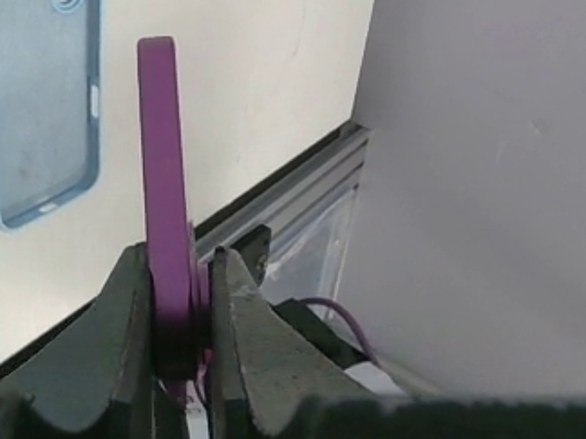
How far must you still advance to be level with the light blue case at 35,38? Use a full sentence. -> In the gripper's forward direction, the gap from the tips to the light blue case at 35,38 measures 7.4 inches.
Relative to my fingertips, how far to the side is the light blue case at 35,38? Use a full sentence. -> In the left-right direction, the light blue case at 35,38 is displaced from the claw by 3.0 inches left.
